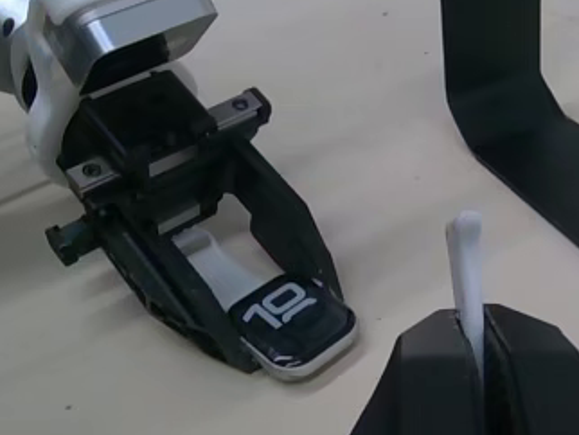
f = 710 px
depth reading for the point at (518, 94) - 0.32 metres
depth reading for the point at (33, 141) - 0.25 metres
the point at (317, 399) range from camera - 0.21 metres
camera depth of the point at (90, 232) - 0.26 metres
camera-to-point at (169, 79) distance - 0.27 metres
measured depth of the point at (151, 85) - 0.27 metres
depth reading for the point at (382, 268) - 0.26 metres
direct distance the point at (169, 79)–the point at (317, 399) - 0.13 metres
